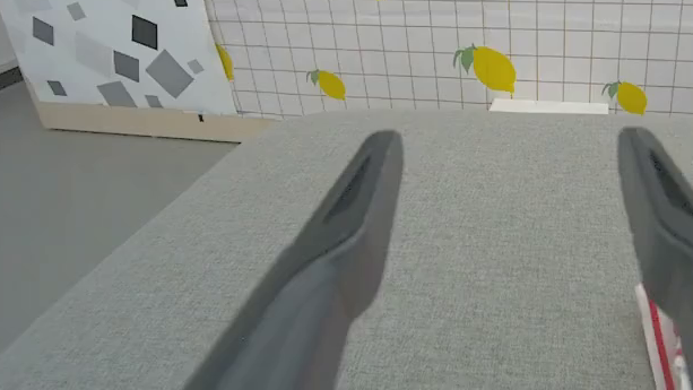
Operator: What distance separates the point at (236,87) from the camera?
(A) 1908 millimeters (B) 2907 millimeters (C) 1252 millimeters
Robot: (C)
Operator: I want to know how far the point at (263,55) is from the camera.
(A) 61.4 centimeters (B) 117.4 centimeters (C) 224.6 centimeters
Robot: (B)
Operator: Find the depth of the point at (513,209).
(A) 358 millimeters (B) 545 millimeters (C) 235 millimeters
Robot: (A)
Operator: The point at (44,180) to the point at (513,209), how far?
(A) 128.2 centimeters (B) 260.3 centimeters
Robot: (A)
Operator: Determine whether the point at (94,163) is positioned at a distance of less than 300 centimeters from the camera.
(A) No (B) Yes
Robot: (B)
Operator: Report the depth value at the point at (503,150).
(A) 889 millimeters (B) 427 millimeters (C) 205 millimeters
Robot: (B)
